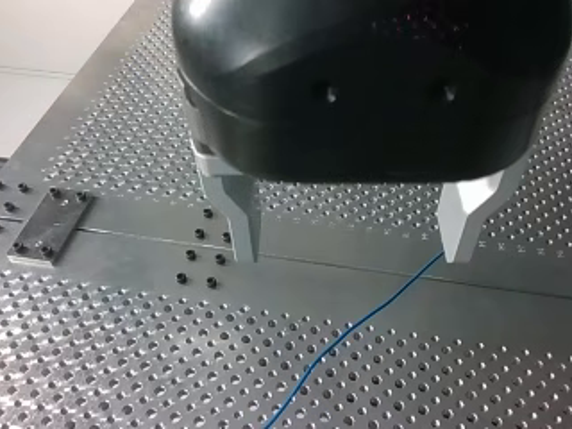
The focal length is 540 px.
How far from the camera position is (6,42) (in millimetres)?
1930

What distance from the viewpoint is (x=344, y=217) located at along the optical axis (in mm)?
596

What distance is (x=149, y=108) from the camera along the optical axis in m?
0.73

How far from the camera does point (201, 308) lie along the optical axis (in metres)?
0.51

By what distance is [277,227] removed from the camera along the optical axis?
0.58 meters

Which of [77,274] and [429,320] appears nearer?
[429,320]

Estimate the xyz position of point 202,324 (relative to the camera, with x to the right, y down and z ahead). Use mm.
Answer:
(-77, 102, 503)

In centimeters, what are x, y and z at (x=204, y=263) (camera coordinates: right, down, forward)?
(-8.2, 5.0, 55.2)

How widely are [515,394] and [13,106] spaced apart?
189.5cm

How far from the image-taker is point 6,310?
1.691 ft

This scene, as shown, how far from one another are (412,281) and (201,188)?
26.0 centimetres

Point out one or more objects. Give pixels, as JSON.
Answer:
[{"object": "thin blue cable", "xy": [345, 329]}]

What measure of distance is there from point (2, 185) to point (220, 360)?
0.34m

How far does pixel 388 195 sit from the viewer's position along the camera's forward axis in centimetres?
61.8

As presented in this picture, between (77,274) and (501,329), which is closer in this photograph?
(501,329)

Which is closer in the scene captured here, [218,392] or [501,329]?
[218,392]

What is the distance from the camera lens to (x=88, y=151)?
67.3cm

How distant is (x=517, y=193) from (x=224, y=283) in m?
0.35
